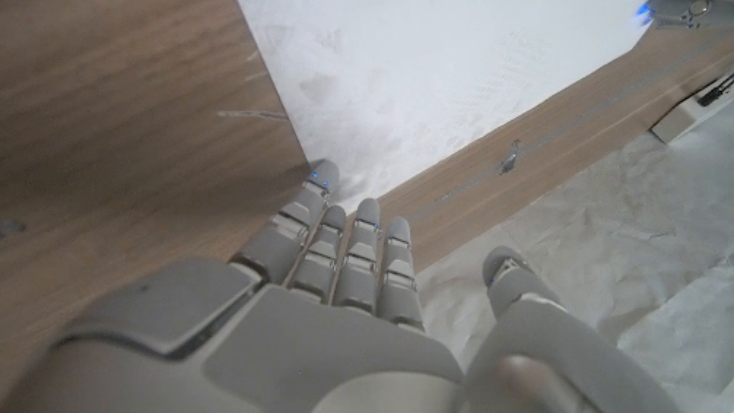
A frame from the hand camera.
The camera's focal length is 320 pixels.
(1) I'd like the distance from the camera to the paper at (x=445, y=45). (in cm) Leave out the unit.
Solution: 16.4
(2) I'd like the distance from the camera to the spot at (x=661, y=291). (in cm) Leave out the unit.
Solution: 47.3
(3) I'd like the distance from the camera to the spot at (x=266, y=155). (in cm) Leave out the unit.
Solution: 15.5
(4) I'd like the distance from the camera to the spot at (x=524, y=155). (in cm) Leave out the unit.
Solution: 36.6
(5) I'd like the distance from the camera to the spot at (x=383, y=153). (in cm) Leave out the unit.
Solution: 20.7
(6) I'd like the distance from the camera to the spot at (x=403, y=24). (in cm) Leave out the unit.
Solution: 14.0
(7) depth from camera for the spot at (x=707, y=333)
(in cm) Leave out the unit.
Solution: 42.9
